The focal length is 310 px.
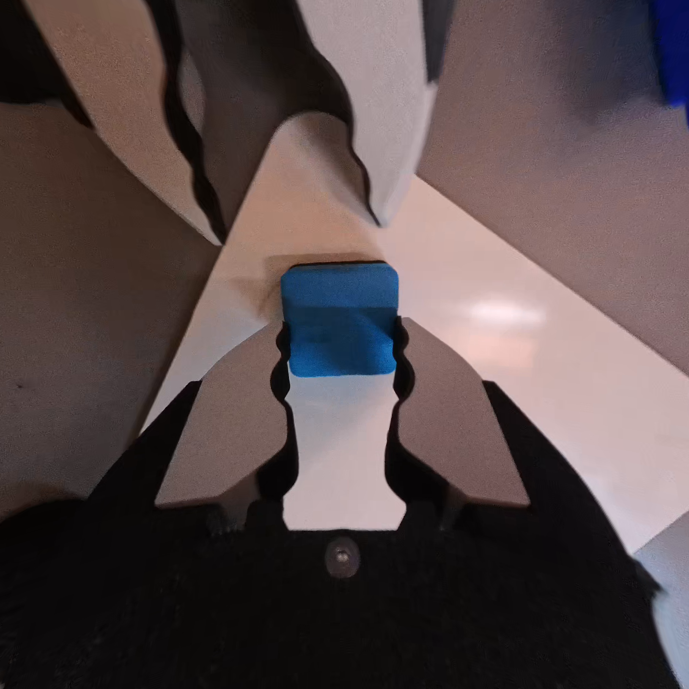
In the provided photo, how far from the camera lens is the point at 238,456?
7.0 cm

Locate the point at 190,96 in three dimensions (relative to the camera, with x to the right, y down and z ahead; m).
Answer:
(-0.063, -0.102, 0.125)

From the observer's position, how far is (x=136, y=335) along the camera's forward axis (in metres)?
0.158

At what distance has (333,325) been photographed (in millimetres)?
135

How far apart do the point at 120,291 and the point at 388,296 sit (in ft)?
0.431

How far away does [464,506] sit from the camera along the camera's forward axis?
6.2 cm

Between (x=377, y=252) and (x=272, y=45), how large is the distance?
0.295 feet

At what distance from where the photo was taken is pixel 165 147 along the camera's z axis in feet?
0.306

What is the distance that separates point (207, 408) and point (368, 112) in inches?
3.72

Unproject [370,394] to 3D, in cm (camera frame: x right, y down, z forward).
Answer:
(1.4, 2.8, 17.1)

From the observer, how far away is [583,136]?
131 millimetres

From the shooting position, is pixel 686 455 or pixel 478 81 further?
pixel 686 455

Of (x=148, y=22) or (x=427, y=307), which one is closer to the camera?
(x=148, y=22)

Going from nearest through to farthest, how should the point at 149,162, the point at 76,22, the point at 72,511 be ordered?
the point at 76,22 < the point at 149,162 < the point at 72,511

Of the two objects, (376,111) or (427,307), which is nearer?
(376,111)

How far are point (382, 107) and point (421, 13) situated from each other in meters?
0.020

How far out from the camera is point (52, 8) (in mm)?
67

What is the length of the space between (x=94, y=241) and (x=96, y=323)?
0.041 m

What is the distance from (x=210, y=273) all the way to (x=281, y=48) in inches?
3.78

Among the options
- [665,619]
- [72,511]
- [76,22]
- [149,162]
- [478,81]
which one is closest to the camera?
[76,22]

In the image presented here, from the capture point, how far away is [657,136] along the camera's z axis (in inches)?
5.18

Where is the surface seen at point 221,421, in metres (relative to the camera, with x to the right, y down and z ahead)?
(-0.032, 0.020, 0.079)

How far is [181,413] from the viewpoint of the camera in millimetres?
81
